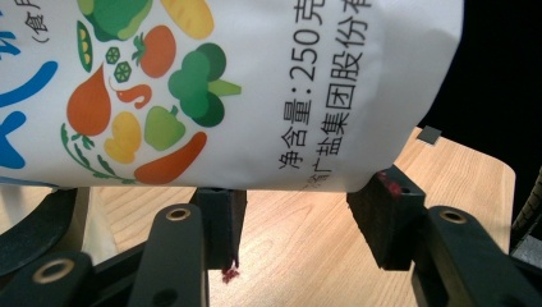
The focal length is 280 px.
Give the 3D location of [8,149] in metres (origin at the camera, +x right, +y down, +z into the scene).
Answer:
(-0.058, -0.001, 0.061)

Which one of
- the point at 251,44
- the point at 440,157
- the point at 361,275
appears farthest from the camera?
the point at 440,157

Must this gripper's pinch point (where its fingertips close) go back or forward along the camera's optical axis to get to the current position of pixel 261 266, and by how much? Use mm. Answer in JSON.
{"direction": "forward", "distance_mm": 60}

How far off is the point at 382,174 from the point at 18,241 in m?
0.098

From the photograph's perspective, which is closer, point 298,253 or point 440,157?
point 298,253

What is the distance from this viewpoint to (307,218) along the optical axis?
0.212m

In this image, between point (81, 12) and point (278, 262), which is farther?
point (278, 262)

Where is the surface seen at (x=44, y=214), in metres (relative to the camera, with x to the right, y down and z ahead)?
(-0.064, 0.017, 0.078)

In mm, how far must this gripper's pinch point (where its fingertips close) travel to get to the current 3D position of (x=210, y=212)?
51

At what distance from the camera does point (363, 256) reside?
0.188 meters

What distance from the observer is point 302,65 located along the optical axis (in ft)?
0.179

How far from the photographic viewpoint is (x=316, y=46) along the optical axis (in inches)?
2.10

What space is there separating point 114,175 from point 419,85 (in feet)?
0.231

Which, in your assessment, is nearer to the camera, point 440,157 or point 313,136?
point 313,136

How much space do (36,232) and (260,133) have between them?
66mm

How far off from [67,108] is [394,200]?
78 millimetres

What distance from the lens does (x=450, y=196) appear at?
0.834 ft

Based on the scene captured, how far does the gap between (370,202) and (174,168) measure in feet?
0.183

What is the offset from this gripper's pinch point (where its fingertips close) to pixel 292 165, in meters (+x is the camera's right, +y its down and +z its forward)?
(-0.005, -0.005, -0.049)

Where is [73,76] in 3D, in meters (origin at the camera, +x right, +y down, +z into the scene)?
(-0.041, -0.016, 0.057)

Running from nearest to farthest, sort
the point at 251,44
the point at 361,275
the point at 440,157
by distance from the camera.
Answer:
1. the point at 251,44
2. the point at 361,275
3. the point at 440,157

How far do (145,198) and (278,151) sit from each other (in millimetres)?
178

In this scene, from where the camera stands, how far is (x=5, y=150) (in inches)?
2.40

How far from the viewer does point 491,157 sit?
319 millimetres

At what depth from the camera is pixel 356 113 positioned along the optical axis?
59 mm

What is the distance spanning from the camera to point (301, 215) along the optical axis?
212 millimetres

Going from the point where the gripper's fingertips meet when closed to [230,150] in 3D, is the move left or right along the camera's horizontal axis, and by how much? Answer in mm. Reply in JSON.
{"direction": "left", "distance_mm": 19}
